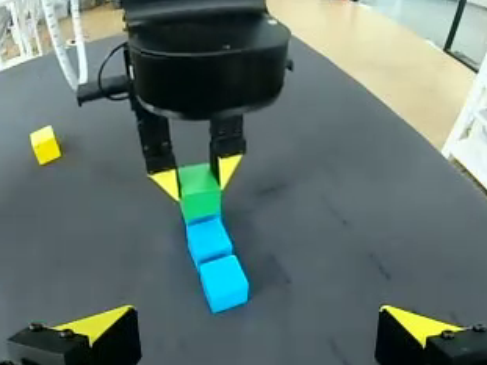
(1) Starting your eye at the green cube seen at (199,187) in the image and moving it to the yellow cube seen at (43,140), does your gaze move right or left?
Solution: left
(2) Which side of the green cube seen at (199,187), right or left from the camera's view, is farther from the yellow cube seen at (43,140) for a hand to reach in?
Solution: right
